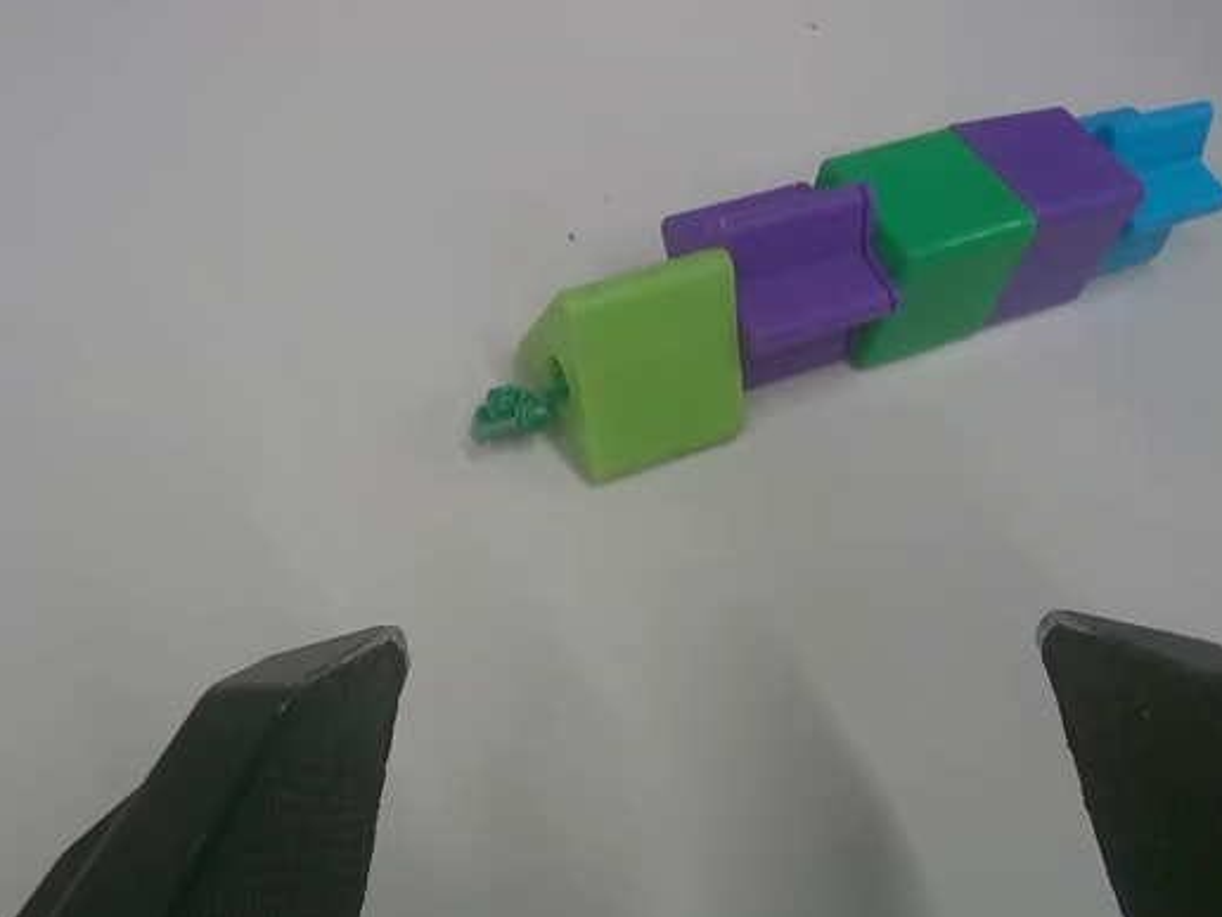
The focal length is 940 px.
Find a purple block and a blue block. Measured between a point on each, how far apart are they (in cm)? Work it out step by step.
Purple block: at (1081, 195), depth ~ 18.4 cm
Blue block: at (1159, 143), depth ~ 20.2 cm
Gap across the image ~ 3.2 cm
Depth gap = 20.2 - 18.4 = 1.8 cm
Total distance = sqrt(gap across the image**2 + depth gap**2) = sqrt(3.2**2 + 1.8**2) = 3.7 cm
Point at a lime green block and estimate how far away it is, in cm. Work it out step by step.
Pixel: (955, 231)
Opposite edges: (905, 139), (955, 337)
Size in the image = sqrt((955 - 905)**2 + (337 - 139)**2) = 204 px
Actual size ~ 4.1 cm
Distance from the camera = focal length * actual size / size in the image = 940 * 4.1 / 204 = 18.9 cm
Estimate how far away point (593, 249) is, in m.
0.204
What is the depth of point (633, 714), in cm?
14.7
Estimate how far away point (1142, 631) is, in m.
0.093
